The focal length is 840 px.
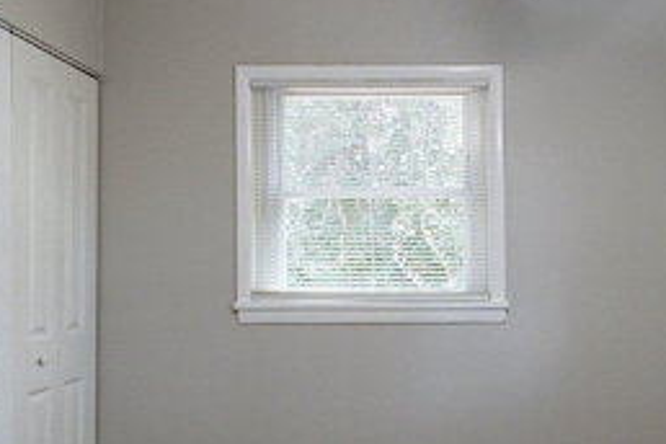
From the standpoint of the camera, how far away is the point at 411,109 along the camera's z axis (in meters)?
3.47

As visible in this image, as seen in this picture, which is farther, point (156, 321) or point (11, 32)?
point (156, 321)

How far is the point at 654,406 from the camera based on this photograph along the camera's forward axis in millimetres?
3201

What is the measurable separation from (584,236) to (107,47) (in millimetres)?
2071

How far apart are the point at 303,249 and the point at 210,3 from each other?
1060 mm

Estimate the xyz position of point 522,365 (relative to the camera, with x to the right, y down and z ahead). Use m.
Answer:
(0.77, 0.58, 3.28)

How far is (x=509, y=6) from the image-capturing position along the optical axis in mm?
3380

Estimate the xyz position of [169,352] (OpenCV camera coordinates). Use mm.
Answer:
(-646, 532, 3466)

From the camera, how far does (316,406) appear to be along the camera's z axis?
3.39m

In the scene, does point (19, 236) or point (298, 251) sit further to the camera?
point (298, 251)

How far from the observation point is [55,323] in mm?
3134

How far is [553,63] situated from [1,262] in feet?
7.06

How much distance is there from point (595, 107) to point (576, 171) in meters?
0.27

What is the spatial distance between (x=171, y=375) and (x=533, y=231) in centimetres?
157

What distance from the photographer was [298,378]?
11.2ft

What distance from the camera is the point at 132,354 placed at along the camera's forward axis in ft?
11.4

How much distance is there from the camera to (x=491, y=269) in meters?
3.31

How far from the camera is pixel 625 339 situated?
323cm

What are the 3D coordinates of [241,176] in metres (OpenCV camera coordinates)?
(-0.35, -0.18, 3.46)

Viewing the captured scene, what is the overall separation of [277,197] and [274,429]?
0.95m
